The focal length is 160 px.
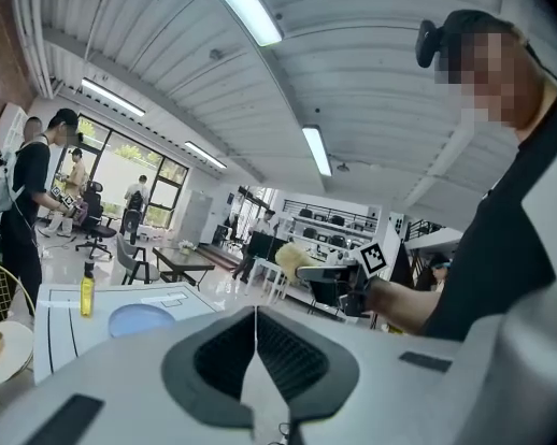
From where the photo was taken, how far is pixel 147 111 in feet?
7.582

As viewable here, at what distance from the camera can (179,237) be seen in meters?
4.087

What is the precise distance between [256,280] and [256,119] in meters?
3.444

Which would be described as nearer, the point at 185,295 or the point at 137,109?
the point at 185,295

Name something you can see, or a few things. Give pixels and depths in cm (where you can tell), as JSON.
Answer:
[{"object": "white table", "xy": [59, 328]}, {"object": "yellow bottle", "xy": [86, 289]}, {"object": "blue plate", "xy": [139, 319], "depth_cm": 41.6}, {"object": "pale sponge", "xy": [291, 260], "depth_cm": 34.7}]

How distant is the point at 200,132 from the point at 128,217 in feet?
7.394

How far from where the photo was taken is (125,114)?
2.367 m

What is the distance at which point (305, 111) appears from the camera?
1924 mm

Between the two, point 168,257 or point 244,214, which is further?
point 244,214

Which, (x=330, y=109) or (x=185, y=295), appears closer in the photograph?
(x=185, y=295)

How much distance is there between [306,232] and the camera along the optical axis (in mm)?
3665

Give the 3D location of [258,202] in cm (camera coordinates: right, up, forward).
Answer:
(-57.4, 58.7, 469.4)

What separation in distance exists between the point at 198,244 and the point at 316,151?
429.1 centimetres

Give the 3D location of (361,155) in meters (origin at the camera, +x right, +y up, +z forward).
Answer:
(1.394, 1.106, 2.502)

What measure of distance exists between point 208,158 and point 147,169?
1967 mm

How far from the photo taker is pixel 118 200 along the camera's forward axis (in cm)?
293.8

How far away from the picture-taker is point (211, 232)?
4986 millimetres

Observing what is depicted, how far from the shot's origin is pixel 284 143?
281.8 cm
